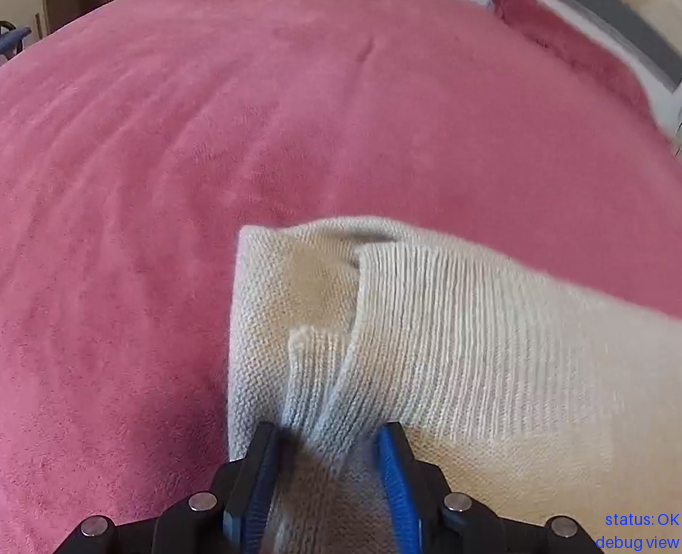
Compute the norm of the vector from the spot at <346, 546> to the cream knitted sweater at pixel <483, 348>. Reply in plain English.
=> The cream knitted sweater at pixel <483, 348> lies at a distance from the spot at <346, 546> of about 9.0 centimeters.
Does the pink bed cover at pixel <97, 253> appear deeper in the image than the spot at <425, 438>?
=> Yes.
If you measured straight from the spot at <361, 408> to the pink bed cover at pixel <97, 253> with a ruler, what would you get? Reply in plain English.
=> A string stretched from the spot at <361, 408> to the pink bed cover at pixel <97, 253> would measure 13.7 centimeters.
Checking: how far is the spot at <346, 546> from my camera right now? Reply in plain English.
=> The photo places the spot at <346, 546> at a depth of 10.0 centimeters.
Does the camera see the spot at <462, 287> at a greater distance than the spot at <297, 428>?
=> Yes.
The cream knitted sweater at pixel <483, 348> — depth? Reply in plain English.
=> In this image, the depth of the cream knitted sweater at pixel <483, 348> is roughly 13.3 centimeters.
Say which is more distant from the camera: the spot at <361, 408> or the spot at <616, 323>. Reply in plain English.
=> Comparing the spot at <616, 323> and the spot at <361, 408>, the more distant object is the spot at <616, 323>.
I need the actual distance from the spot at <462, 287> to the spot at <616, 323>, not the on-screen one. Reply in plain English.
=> The estimated distance from the spot at <616, 323> to the spot at <462, 287> is 10.2 centimeters.
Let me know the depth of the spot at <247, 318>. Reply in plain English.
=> The z-distance from the camera to the spot at <247, 318> is 12.7 centimeters.
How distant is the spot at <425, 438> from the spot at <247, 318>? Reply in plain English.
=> A straight line from the spot at <247, 318> to the spot at <425, 438> would be 7.7 centimeters long.
